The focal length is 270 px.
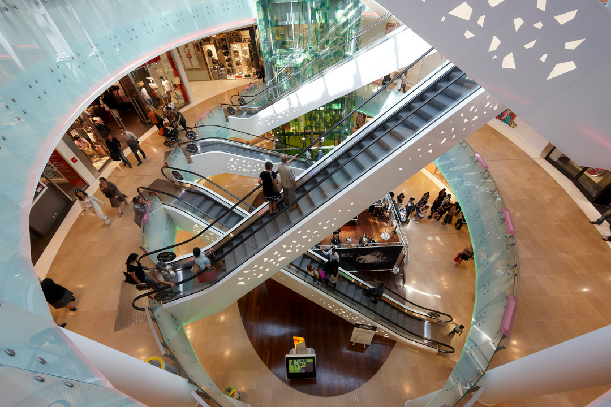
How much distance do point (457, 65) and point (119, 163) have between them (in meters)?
12.9

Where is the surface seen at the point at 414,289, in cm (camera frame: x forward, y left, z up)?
(1023, -415, -329)

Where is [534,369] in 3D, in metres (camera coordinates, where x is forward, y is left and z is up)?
(4.05, -3.45, -2.50)

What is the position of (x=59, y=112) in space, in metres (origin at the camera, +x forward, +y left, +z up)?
(5.68, 5.20, 1.92)

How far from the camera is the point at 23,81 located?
189 inches

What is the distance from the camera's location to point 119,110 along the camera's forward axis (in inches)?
620

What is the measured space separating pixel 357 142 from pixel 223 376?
785 cm

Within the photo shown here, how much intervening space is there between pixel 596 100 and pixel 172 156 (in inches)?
407

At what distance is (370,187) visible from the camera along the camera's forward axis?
583 cm

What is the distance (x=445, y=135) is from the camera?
552 centimetres

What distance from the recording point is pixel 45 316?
2.74m

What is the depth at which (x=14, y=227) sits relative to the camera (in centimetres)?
326

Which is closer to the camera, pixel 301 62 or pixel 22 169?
pixel 22 169

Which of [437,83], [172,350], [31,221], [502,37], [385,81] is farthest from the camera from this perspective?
[385,81]

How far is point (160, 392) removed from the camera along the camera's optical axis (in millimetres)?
4582

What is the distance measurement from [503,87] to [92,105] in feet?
59.0

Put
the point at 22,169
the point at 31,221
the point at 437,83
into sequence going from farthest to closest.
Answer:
the point at 31,221 > the point at 437,83 > the point at 22,169

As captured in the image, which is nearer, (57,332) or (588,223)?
(57,332)

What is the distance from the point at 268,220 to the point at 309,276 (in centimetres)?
296

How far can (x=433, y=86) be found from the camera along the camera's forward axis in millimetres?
6242

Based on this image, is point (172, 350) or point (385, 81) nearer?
point (172, 350)

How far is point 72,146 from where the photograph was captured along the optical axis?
31.9 ft

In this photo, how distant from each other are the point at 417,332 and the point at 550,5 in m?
8.68
